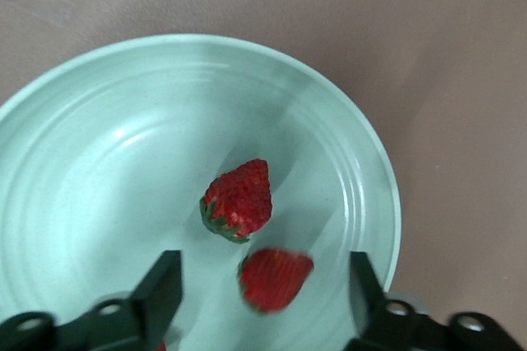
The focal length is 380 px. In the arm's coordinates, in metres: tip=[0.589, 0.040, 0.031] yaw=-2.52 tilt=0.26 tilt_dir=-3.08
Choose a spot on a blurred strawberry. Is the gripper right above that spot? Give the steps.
Blurred strawberry: at (275, 278)
Where the gripper would land: (256, 233)
Offset right in the picture ~ 0.007 m
Offset up in the picture ~ -0.018 m
Picture right, in the arm's axes = (cos(yaw), sin(yaw)) = (cos(-2.52), sin(-2.52)) = (-0.813, -0.582)
Picture up, in the arm's axes = (-sin(yaw), cos(yaw)) = (0.582, -0.813)
Move = offset right * picture right + offset up * picture up = 0.007 * (-0.813, -0.582) + (-0.018) * (0.582, -0.813) = (-0.016, 0.011) m
Goal = tip + move = (0.589, 0.040) + (-0.016, 0.011) = (0.573, 0.051) m
Distance to move = sqrt((-0.016)**2 + 0.011**2) = 0.019 m
Lined up (within 0.02 m)? 0.019 < 0.02, so yes
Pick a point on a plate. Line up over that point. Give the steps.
Plate: at (91, 130)
Where the gripper would land: (256, 233)
Offset right in the picture ~ -0.071 m
Offset up in the picture ~ 0.058 m
Picture right, in the arm's axes = (cos(yaw), sin(yaw)) = (cos(-2.52), sin(-2.52)) = (-0.813, -0.582)
Picture up, in the arm's axes = (-sin(yaw), cos(yaw)) = (0.582, -0.813)
Move = offset right * picture right + offset up * picture up = -0.071 * (-0.813, -0.582) + 0.058 * (0.582, -0.813) = (0.091, -0.006) m
Goal = tip + move = (0.589, 0.040) + (0.091, -0.006) = (0.680, 0.034) m
Distance to move = sqrt(0.091**2 + (-0.006)**2) = 0.091 m
Already lined up (within 0.02 m)? 0.091 >= 0.02, so no
